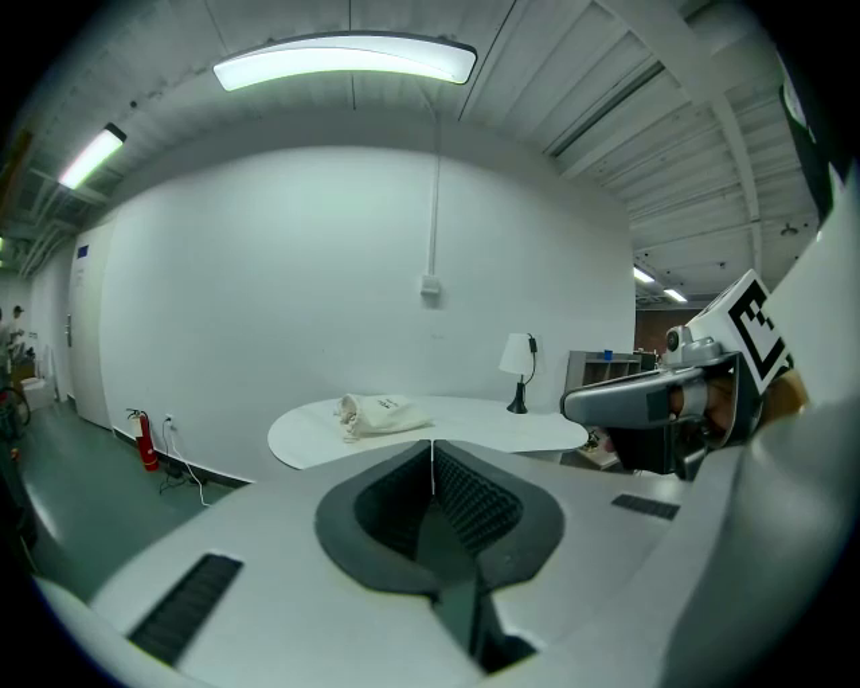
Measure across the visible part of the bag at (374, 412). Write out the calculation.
Physical size ≈ 28.4 cm
Opposite edges: (338, 419), (414, 406)
Apparent size = sqrt((414 - 338)^2 + (419 - 406)^2) = 77 px
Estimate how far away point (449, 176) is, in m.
1.010
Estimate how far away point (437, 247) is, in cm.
102.5
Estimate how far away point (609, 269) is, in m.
1.321
